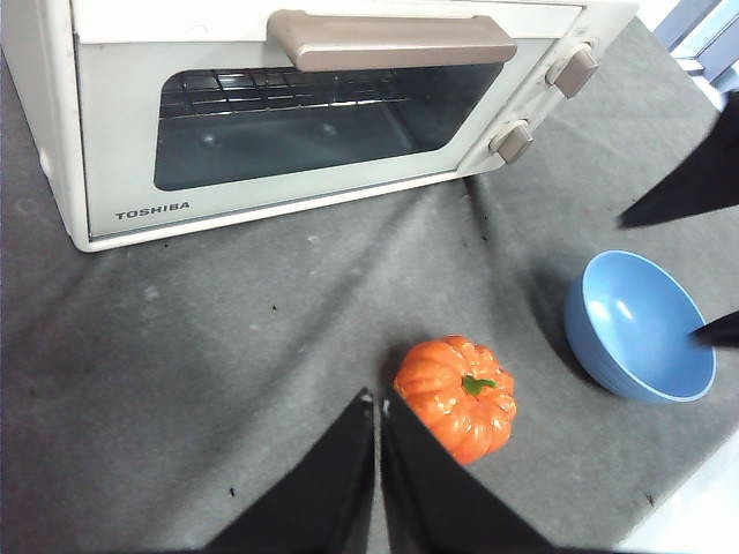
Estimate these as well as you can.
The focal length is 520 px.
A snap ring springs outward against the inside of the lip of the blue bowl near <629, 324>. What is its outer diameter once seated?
0.127 meters
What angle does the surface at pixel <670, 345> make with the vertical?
27 deg
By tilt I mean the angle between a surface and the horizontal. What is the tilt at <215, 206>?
90 deg
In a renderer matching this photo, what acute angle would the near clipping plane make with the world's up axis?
52 deg
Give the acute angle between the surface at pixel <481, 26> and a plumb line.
86 deg
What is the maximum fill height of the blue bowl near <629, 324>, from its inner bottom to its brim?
0.055 meters
